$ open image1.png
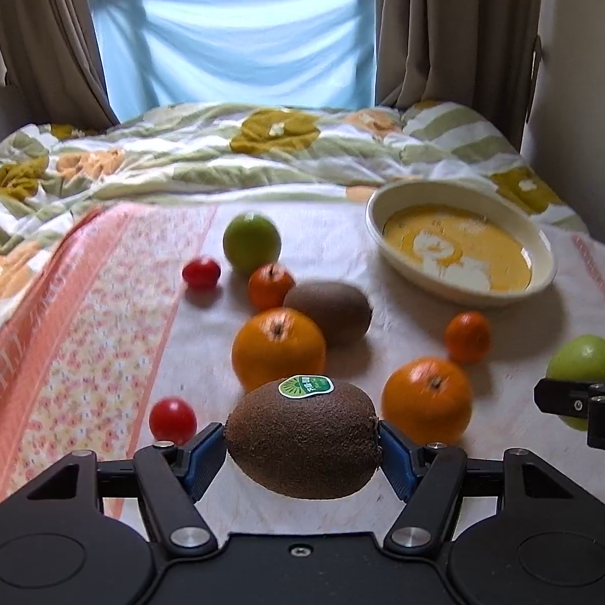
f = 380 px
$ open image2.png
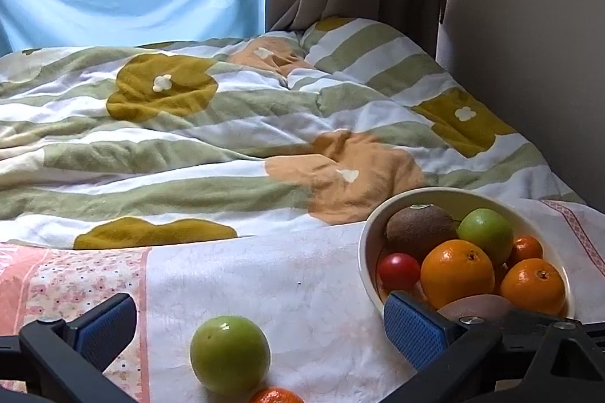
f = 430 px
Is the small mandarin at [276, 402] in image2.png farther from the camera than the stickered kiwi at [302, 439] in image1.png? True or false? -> True
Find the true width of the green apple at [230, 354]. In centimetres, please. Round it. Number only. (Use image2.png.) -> 5
